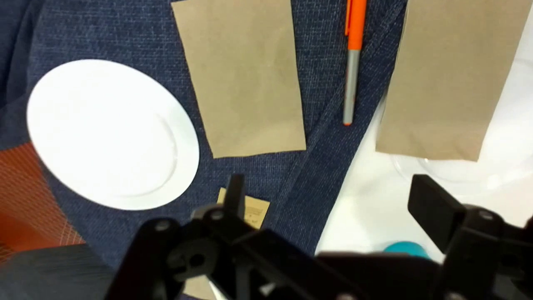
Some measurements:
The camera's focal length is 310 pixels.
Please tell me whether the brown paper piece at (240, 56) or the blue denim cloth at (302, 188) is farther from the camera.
The blue denim cloth.
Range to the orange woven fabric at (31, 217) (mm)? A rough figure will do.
771 mm.
